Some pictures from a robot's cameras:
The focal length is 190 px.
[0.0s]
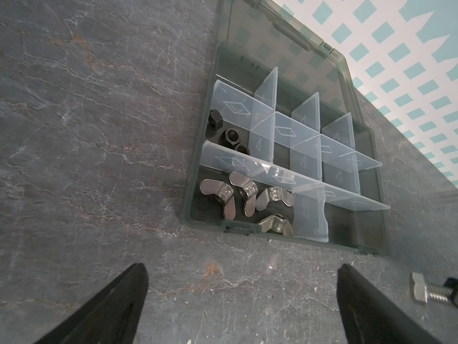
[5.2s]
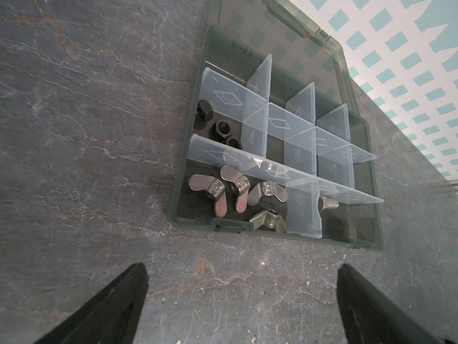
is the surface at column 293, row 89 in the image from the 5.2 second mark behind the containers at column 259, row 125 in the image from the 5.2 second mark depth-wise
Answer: yes
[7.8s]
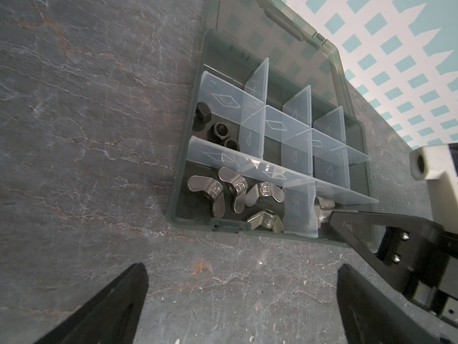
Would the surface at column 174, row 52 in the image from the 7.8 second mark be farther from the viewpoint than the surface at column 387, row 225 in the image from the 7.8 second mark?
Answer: yes
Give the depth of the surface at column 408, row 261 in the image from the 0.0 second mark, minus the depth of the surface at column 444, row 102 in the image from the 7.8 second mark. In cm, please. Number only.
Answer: -8.7
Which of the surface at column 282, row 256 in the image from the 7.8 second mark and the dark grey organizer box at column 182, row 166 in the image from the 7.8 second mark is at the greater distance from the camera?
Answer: surface at column 282, row 256 in the image from the 7.8 second mark
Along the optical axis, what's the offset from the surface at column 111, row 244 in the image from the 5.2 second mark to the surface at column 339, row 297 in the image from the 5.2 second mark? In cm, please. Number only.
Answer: -8.0
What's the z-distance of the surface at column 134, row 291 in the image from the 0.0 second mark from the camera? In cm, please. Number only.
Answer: 9.4
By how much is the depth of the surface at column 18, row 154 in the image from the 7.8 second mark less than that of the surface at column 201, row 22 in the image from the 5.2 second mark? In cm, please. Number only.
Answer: 10.4
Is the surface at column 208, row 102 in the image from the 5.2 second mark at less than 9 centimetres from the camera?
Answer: no
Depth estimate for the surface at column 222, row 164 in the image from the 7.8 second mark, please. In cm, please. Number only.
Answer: 20.7
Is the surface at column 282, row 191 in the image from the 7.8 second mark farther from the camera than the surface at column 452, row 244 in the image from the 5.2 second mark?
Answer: no
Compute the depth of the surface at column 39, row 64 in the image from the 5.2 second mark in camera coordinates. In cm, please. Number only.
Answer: 17.1
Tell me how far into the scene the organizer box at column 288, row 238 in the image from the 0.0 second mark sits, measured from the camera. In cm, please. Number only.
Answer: 19.3
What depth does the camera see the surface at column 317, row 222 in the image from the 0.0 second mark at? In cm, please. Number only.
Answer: 21.6
